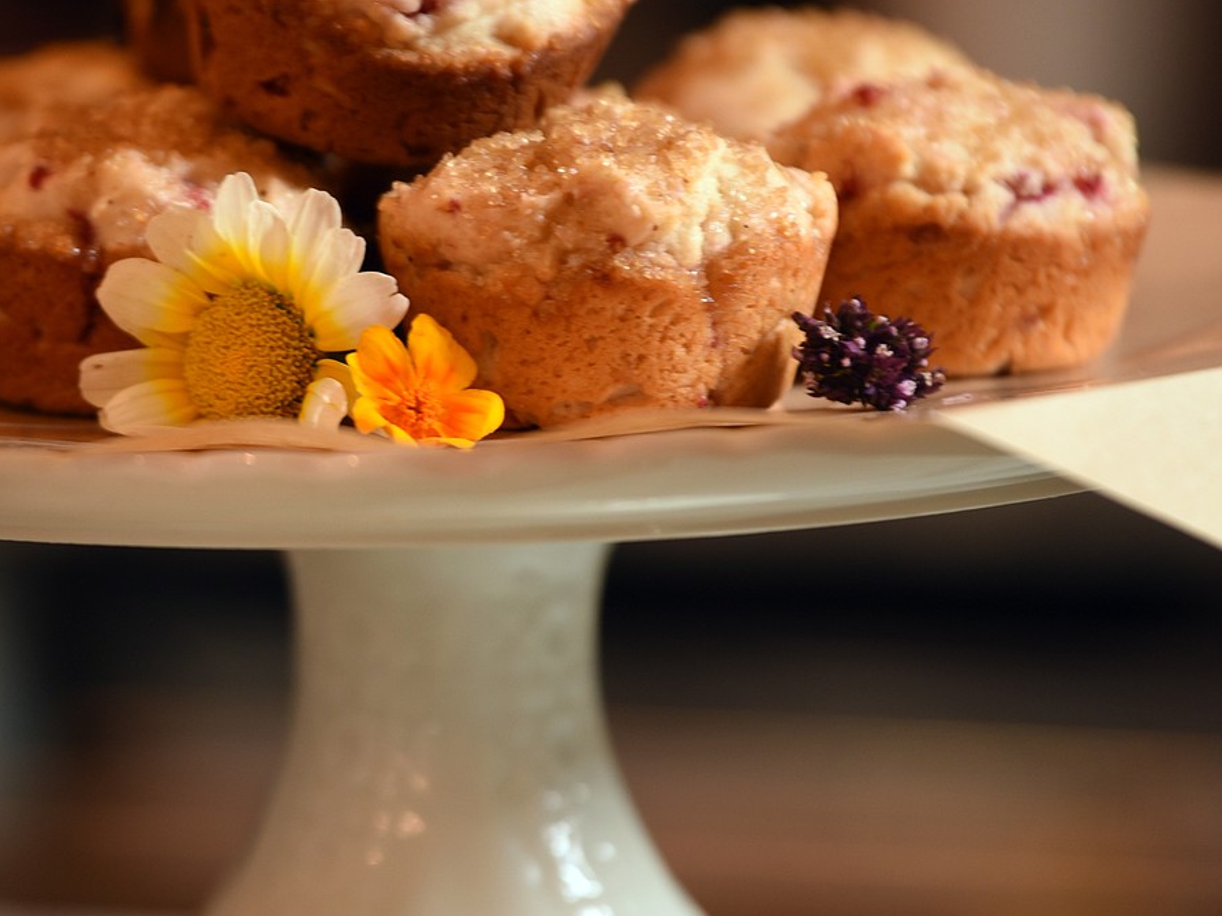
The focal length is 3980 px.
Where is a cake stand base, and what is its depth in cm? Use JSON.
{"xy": [514, 849], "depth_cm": 67.5}
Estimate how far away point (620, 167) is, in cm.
62.0
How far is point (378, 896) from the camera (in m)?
0.672
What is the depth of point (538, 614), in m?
0.684
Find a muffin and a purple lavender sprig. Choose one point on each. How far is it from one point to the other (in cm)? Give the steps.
Muffin: pixel (612, 262), depth: about 61.2 cm
Purple lavender sprig: pixel (864, 358), depth: about 60.3 cm
Offset across the image: about 4.1 cm
Depth offset = 61.2 - 60.3 = 0.9 cm
Total distance = sqrt(offset across the image^2 + depth offset^2) = sqrt(4.1^2 + 0.9^2) = 4.2 cm
